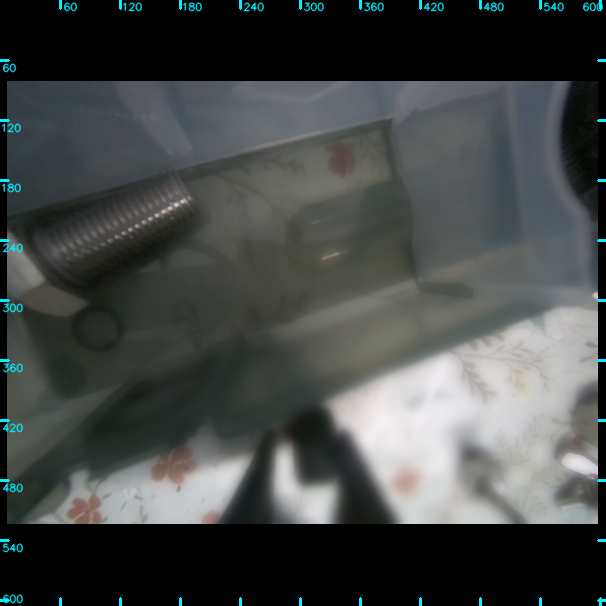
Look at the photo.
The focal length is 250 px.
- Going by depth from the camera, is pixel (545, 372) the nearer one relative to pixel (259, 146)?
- no
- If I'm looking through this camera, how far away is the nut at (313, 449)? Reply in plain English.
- It's roughly 8.6cm from the lens.
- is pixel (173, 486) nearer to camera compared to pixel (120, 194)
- no
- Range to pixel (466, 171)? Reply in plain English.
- Looks like 6.5cm.
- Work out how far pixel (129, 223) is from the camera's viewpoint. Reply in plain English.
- 7.1cm.
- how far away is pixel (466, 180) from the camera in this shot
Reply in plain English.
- It's 6.6cm away.
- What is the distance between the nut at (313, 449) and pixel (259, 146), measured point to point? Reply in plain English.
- Estimated: 10.0cm.
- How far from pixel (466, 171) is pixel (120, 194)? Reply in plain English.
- Looks like 9.5cm.
